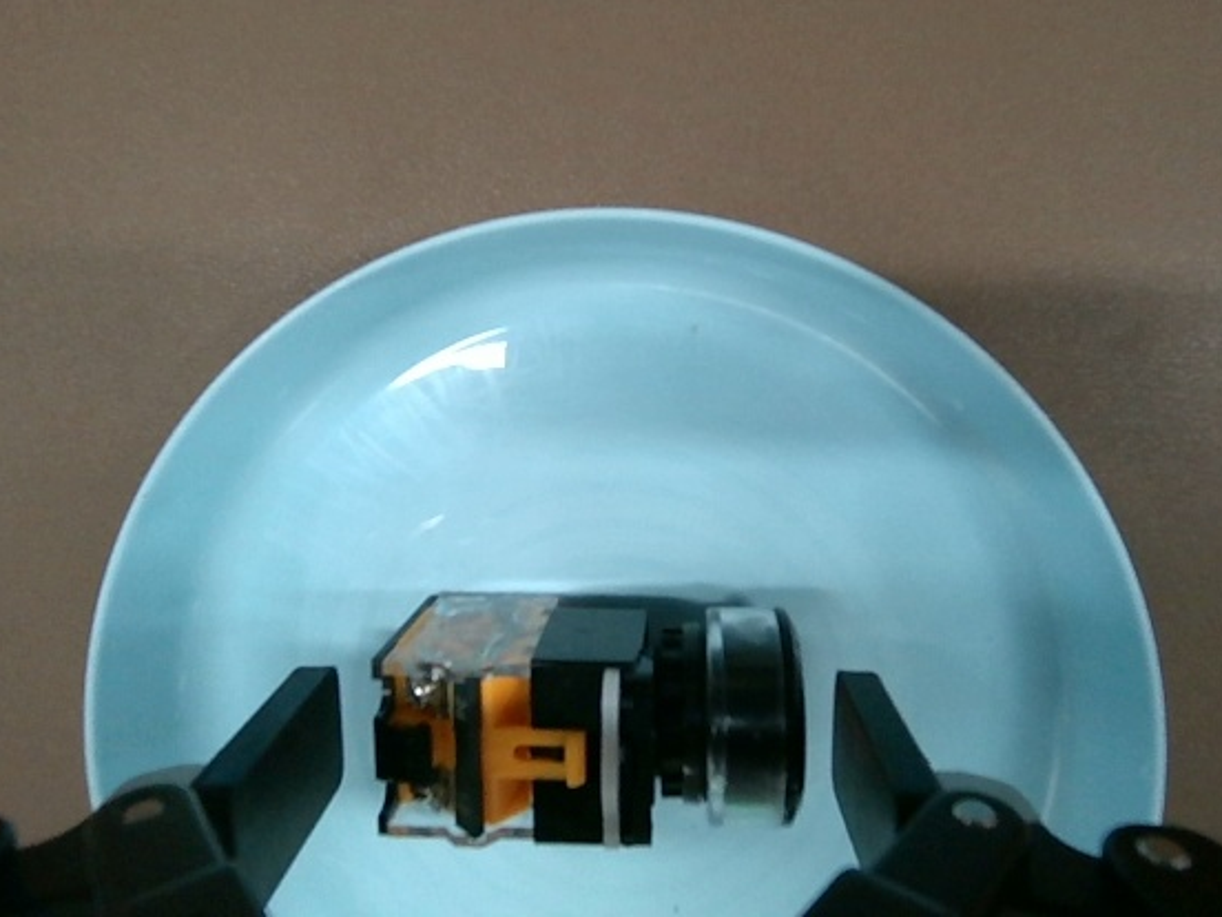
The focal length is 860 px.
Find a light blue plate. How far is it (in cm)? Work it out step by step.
Location: (669, 402)
Edges: (111, 563), (1127, 563)
Span in the image = 1127 - 111 = 1016 px
Physical span ≈ 17.2 cm
Distance from the camera = focal length × physical span / span in the image = 860 × 17.2 / 1016 = 14.6 cm
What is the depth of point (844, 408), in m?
0.150
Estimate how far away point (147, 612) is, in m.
0.152
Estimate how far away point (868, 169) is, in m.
0.156
